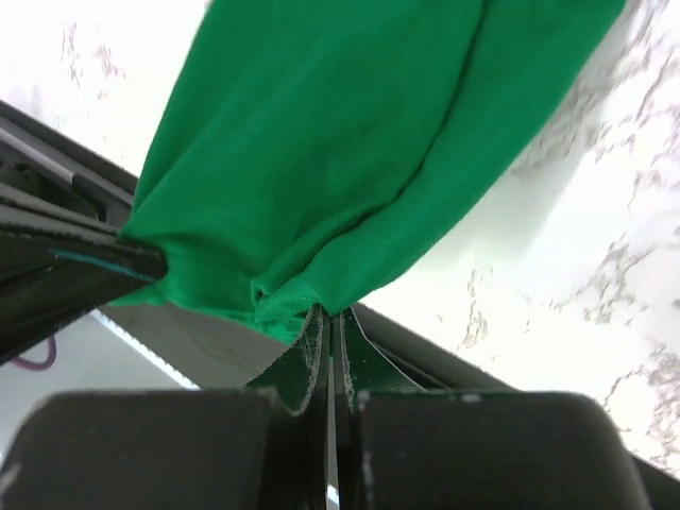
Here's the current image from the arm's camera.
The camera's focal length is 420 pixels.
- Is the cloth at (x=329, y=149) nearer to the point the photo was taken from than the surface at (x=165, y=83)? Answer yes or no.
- yes
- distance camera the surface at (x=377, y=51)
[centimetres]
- roughly 18.5 cm
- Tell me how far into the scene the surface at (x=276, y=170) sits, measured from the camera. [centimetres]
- roughly 18.9 cm
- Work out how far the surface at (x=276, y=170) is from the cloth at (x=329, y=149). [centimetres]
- roughly 2.6 cm
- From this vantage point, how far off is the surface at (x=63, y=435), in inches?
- roughly 1.2 in
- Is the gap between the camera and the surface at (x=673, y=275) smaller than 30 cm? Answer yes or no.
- yes
